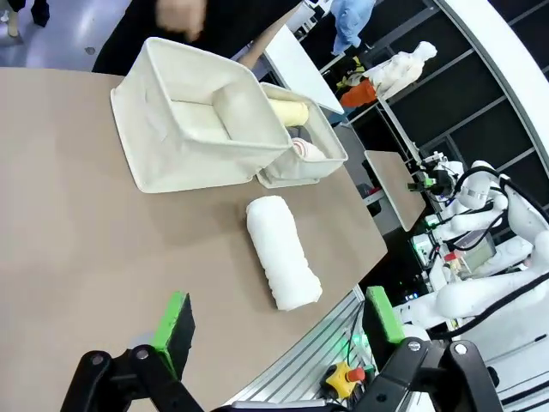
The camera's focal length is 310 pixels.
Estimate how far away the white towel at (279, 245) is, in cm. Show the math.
True size ≈ 20.2 cm
Opposite edges: (261, 197), (302, 305)
Size in pixels = sqrt((302 - 261)^2 + (305 - 197)^2) = 116 px
Distance from the camera = focal length * true size / size in pixels = 310 * 20.2 / 116 = 54.0 cm
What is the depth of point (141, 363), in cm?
9.0
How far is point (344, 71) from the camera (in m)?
3.671
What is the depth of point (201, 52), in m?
0.493
